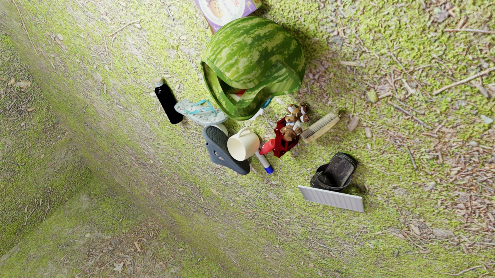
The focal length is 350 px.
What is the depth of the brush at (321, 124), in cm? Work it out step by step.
Opposite edges: (303, 140), (341, 114)
Real size across the view ≈ 13.7 cm
Size in the image = sqrt((341 - 303)^2 + (140 - 114)^2) = 46 px
Distance = focal length * real size / size in the image = 350 * 13.7 / 46 = 104.2 cm
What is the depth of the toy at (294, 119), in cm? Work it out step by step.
Opposite edges: (302, 102), (290, 141)
Real size across the view ≈ 12.3 cm
Size in the image = sqrt((302 - 290)^2 + (141 - 102)^2) = 41 px
Distance = focal length * real size / size in the image = 350 * 12.3 / 41 = 105.0 cm
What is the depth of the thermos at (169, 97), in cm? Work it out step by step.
Opposite edges: (156, 77), (178, 122)
Real size across the view ≈ 21.4 cm
Size in the image = sqrt((178 - 156)^2 + (122 - 77)^2) = 50 px
Distance = focal length * real size / size in the image = 350 * 21.4 / 50 = 149.8 cm
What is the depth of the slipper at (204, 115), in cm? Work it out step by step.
Opposite edges: (180, 100), (223, 122)
Real size across the view ≈ 18.4 cm
Size in the image = sqrt((223 - 180)^2 + (122 - 100)^2) = 48 px
Distance = focal length * real size / size in the image = 350 * 18.4 / 48 = 134.2 cm
